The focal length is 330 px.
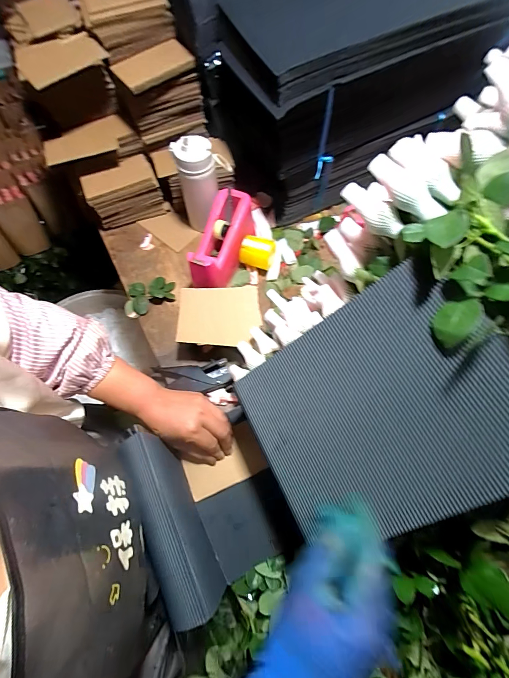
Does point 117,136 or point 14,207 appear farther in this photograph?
point 14,207

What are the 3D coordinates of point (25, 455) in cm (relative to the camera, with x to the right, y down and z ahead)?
(-18.1, 9.3, 25.8)

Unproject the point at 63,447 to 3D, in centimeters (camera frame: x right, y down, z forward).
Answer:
(-17.6, 10.0, 30.1)

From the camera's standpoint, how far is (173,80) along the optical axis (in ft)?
2.009

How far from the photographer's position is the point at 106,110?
2.215ft

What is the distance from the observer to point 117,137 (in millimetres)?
678

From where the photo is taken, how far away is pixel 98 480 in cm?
31.6

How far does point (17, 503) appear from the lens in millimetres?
228

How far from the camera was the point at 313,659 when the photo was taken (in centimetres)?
23.1

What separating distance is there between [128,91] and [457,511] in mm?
824

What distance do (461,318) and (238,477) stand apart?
37.3 centimetres

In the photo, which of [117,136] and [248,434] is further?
[117,136]

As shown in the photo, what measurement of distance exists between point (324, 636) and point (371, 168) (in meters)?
0.402

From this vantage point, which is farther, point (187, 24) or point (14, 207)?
point (14, 207)

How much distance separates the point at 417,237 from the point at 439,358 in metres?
0.119

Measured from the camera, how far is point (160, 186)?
2.396ft

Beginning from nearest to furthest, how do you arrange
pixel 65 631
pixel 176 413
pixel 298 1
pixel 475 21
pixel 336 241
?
pixel 65 631 < pixel 336 241 < pixel 176 413 < pixel 475 21 < pixel 298 1

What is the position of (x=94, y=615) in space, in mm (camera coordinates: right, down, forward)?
(-122, 211, 248)

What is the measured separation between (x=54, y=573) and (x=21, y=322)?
0.904ft

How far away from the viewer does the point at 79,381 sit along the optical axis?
0.427 m

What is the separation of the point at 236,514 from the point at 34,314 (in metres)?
0.386

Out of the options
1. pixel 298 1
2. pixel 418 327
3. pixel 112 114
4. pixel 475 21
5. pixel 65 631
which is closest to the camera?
pixel 65 631

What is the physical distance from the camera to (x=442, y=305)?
0.991ft
